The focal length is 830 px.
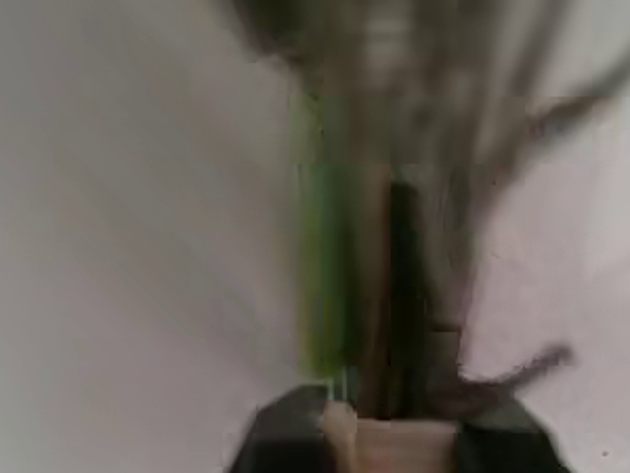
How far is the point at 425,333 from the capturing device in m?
0.093

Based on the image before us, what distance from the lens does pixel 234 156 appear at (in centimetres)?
10.5

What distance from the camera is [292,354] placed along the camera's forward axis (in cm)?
10.6

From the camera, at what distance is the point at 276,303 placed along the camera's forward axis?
0.350 feet

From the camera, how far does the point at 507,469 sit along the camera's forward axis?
0.074m

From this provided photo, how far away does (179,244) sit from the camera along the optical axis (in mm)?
107

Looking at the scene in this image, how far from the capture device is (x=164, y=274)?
0.107 meters

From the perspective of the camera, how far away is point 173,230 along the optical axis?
0.349ft

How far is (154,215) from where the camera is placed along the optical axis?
10.6 cm
